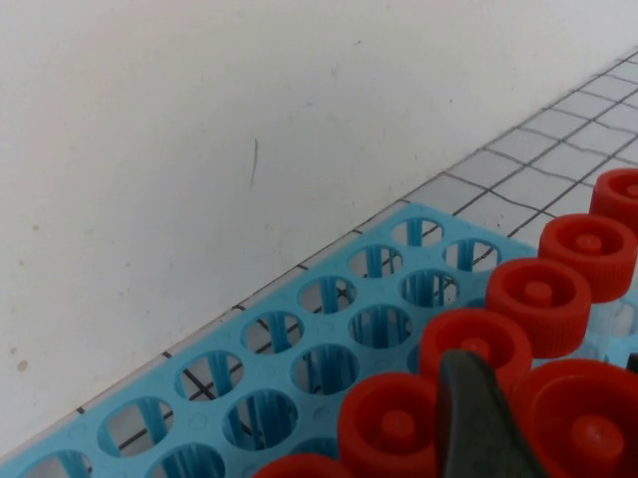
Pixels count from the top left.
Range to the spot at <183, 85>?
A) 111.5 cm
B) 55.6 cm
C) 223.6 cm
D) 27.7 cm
D

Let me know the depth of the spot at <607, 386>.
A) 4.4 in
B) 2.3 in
A

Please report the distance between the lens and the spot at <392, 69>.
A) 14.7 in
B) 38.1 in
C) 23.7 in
A

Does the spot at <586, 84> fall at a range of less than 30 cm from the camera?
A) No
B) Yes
A

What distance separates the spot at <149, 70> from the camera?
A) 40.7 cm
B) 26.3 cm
B

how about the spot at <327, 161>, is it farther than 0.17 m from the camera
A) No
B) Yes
B

